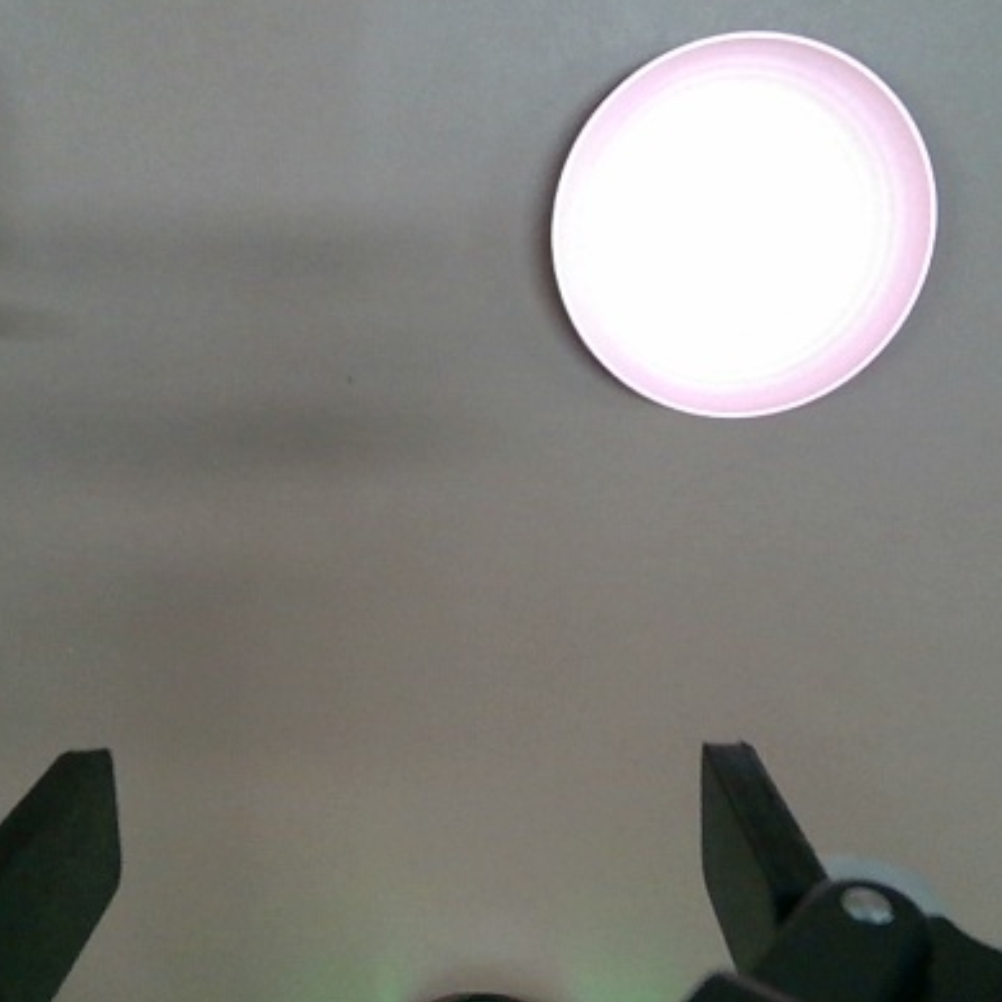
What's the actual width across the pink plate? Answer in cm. 19.9 cm
